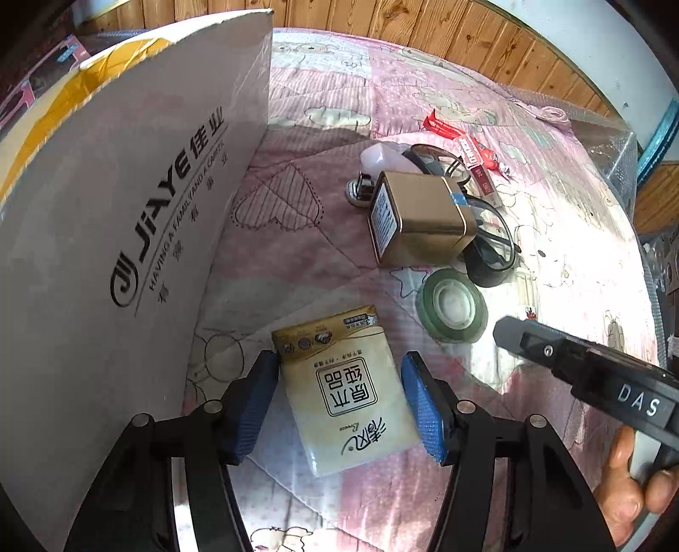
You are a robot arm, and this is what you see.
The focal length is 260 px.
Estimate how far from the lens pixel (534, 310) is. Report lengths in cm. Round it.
Around 16 cm.
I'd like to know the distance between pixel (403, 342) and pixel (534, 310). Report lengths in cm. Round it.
About 12 cm, straight-line.
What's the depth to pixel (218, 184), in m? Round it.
I'd estimate 0.13 m.
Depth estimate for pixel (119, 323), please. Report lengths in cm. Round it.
I'd estimate 6 cm.
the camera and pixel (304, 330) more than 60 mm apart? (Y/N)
Y.
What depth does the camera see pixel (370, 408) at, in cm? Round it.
Around 11 cm.
